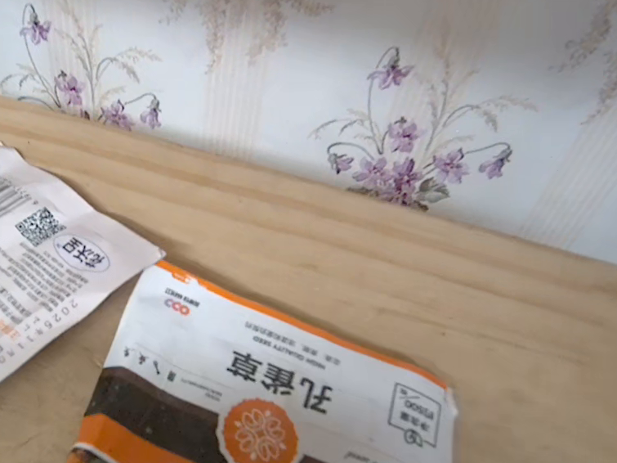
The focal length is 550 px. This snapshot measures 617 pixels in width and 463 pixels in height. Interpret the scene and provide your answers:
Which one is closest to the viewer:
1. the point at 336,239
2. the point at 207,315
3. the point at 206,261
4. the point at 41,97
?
the point at 207,315

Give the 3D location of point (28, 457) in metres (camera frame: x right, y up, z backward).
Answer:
(-0.082, -0.063, -0.144)

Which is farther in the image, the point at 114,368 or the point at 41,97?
the point at 41,97

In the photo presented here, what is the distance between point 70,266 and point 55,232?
19 millimetres

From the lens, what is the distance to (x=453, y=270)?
9.31 inches

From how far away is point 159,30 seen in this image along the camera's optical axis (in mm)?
361

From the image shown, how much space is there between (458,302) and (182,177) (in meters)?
0.118

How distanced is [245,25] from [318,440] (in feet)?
0.871

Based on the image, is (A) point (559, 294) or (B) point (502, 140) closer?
(A) point (559, 294)

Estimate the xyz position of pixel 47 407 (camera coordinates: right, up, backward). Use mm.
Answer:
(-81, -52, -156)

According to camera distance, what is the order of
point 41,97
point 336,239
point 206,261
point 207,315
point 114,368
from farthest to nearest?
1. point 41,97
2. point 336,239
3. point 206,261
4. point 207,315
5. point 114,368

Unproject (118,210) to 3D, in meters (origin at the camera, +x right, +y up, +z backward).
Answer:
(-0.078, 0.009, -0.219)

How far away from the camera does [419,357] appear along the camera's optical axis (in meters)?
0.205

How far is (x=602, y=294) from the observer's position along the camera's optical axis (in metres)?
0.243

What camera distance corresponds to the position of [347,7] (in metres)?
0.359

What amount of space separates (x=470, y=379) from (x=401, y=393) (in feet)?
0.090

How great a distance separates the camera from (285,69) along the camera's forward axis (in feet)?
1.253

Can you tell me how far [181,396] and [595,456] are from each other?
0.125 meters

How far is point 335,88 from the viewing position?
0.391 meters

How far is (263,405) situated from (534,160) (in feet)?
1.020

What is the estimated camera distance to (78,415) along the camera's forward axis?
6.19 inches

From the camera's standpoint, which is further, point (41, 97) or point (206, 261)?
point (41, 97)

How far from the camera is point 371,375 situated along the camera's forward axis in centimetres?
19.1
